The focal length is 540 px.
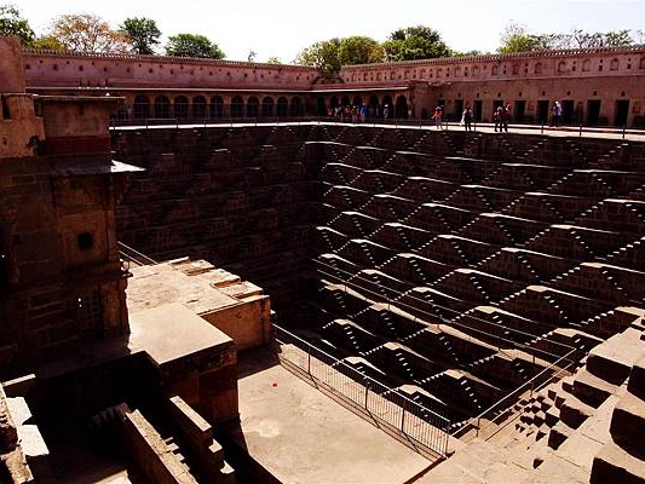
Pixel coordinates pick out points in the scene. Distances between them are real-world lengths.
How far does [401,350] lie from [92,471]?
9470 millimetres

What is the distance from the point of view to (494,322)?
541 inches

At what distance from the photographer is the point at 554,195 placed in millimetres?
14219

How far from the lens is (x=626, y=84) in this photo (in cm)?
1859

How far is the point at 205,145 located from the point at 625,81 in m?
14.9

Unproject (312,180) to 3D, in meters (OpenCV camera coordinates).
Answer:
(-0.39, -2.47, 21.69)

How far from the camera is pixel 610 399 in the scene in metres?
6.54

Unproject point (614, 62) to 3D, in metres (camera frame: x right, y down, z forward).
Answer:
(11.85, -7.30, 21.84)

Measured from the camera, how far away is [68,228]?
8.49 meters

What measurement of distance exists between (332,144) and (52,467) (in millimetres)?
16646

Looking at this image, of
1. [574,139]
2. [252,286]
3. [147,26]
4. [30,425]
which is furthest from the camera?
[147,26]

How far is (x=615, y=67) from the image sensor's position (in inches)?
860

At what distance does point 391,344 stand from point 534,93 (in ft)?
40.3

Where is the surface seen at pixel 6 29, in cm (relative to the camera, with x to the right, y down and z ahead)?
(-2185, -1469, 3713)

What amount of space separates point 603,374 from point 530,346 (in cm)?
524

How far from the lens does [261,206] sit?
20200 millimetres

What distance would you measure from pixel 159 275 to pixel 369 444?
262 inches

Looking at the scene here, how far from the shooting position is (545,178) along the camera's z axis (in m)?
14.8

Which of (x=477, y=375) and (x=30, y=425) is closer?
(x=30, y=425)

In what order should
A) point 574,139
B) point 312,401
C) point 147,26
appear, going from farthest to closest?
point 147,26 → point 574,139 → point 312,401

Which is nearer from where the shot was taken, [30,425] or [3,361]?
[30,425]

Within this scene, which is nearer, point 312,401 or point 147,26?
point 312,401

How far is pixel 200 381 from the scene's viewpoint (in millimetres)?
8732
